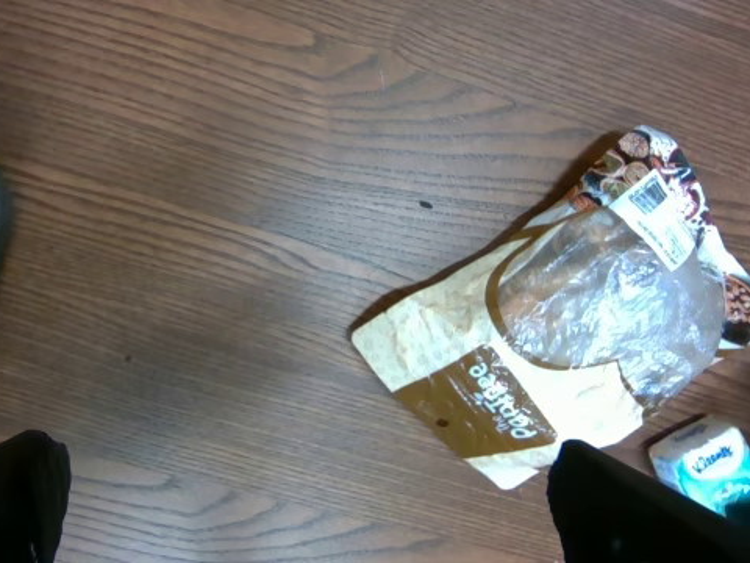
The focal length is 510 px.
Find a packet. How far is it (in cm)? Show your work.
Pixel: (533, 352)
Edges: (430, 426), (713, 223)
Size in pixels = sqrt((713 - 430)^2 + (426 - 223)^2) = 348 px
Physical size: about 20.3 cm
Depth = focal length * physical size / size in pixels = 510 * 20.3 / 348 = 29.8 cm
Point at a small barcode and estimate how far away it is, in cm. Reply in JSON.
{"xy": [649, 196], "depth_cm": 28.8}
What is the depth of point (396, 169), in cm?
31.3
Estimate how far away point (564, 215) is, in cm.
29.9
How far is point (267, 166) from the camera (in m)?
0.305
